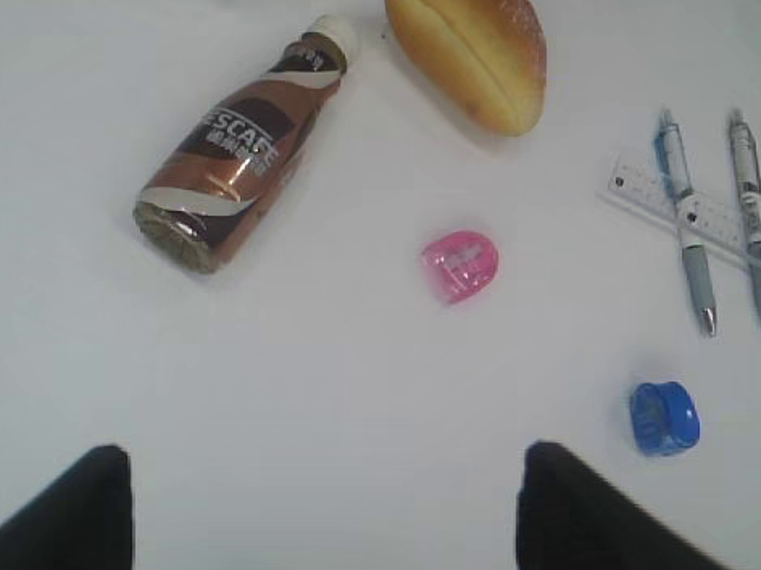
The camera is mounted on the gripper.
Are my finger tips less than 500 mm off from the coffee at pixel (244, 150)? Yes
